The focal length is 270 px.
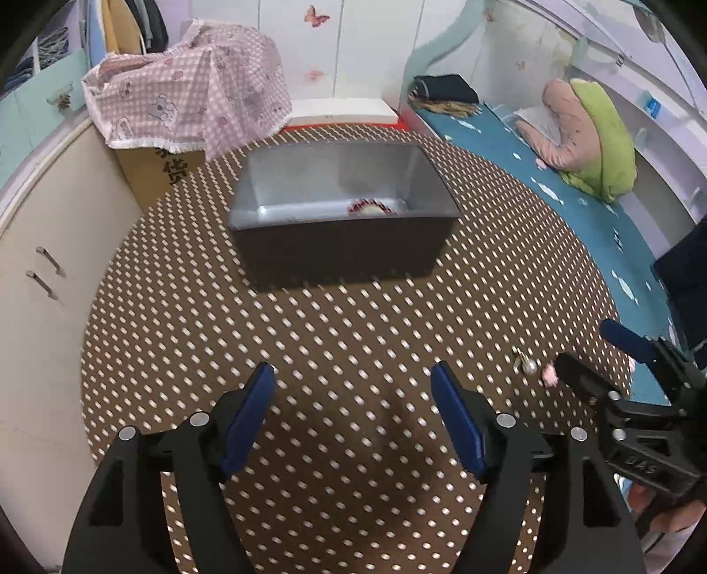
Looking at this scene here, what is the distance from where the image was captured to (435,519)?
125 mm

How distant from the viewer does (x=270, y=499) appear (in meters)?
0.127

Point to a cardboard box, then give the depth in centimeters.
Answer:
(151, 171), 68.9 centimeters

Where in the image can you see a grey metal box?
[340, 211]

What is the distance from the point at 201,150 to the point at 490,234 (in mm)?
881

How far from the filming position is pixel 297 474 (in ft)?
0.453

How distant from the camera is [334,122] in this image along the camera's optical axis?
3.622ft

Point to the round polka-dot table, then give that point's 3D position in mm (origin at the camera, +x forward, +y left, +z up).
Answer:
(336, 336), at (188, 13, -27)

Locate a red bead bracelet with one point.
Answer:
(369, 206)

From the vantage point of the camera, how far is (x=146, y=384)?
153 mm

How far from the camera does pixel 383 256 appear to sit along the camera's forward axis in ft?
0.613

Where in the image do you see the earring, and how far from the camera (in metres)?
(528,364), 0.176 metres

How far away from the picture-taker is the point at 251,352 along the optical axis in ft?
0.578

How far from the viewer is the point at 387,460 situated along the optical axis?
147mm

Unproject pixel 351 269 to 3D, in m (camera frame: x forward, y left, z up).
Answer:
(0.194, 0.002, 0.019)

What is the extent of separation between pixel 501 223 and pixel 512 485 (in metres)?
0.286

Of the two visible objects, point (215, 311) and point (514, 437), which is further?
point (215, 311)

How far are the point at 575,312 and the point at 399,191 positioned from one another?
0.222m

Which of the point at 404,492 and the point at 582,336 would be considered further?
the point at 582,336

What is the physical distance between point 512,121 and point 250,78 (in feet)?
4.558

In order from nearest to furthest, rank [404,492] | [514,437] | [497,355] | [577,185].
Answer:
1. [514,437]
2. [404,492]
3. [497,355]
4. [577,185]

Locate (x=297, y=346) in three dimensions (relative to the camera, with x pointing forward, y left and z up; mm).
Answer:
(182, 39, -34)
